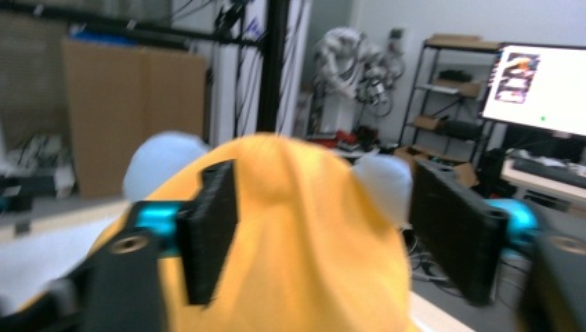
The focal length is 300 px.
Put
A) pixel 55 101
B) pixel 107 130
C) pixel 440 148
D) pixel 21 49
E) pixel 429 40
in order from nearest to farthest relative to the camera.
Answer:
1. pixel 107 130
2. pixel 21 49
3. pixel 55 101
4. pixel 429 40
5. pixel 440 148

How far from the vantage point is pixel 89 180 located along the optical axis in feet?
5.658

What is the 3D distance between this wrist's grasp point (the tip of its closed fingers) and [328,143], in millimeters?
2982

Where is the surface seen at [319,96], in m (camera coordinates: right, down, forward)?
(0.285, -0.734, 3.176)

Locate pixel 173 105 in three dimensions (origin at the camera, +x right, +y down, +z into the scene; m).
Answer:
(-0.740, -0.371, 1.858)

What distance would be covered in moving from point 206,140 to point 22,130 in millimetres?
1262

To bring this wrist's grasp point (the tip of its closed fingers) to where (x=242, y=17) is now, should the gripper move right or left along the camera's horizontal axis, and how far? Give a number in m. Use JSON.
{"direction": "left", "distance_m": 0.217}

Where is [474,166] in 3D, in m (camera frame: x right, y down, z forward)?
(1.614, 0.009, 2.654)

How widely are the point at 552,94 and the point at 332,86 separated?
1.804 m

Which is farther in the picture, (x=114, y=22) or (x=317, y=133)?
(x=317, y=133)

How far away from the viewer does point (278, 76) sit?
141.7 cm

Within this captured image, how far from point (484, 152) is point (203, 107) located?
7.603 ft

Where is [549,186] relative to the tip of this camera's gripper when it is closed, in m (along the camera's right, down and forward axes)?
(0.939, 0.069, 0.990)

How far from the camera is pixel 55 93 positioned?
2118mm

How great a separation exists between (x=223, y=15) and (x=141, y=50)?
26.76 inches

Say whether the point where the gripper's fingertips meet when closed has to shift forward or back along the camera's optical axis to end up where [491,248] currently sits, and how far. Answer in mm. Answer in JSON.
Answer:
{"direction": "back", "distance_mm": 43}

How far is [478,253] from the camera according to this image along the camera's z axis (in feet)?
0.233

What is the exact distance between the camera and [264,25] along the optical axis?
1.351 meters

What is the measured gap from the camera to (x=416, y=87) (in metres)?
2.947

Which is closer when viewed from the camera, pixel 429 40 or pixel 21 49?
pixel 21 49

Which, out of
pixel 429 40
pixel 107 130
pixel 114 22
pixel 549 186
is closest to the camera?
pixel 114 22

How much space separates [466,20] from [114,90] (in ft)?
9.719

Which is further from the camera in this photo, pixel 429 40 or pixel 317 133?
pixel 317 133

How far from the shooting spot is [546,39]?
7.855 ft

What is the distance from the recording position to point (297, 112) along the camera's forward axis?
3.121m

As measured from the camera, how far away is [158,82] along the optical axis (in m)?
1.758

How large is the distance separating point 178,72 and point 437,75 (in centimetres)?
249.2
